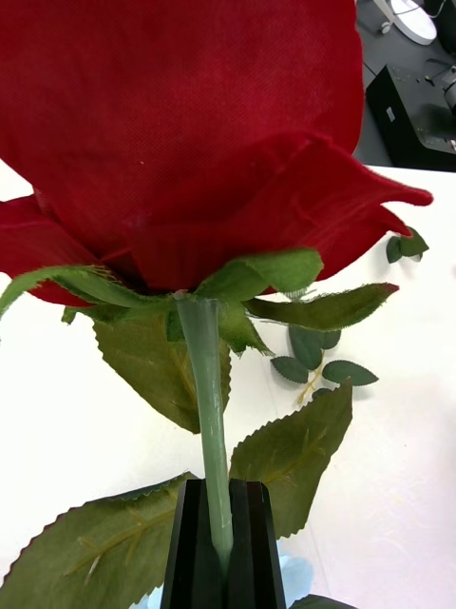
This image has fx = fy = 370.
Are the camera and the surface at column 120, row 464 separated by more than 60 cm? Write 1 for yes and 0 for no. 0
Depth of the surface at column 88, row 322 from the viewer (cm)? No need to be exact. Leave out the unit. 35
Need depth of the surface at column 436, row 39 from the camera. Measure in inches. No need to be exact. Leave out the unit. 116
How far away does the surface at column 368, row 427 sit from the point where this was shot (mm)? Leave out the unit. 431
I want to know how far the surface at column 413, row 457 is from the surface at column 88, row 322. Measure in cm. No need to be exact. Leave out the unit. 40
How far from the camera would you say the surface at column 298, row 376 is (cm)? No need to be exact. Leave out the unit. 41
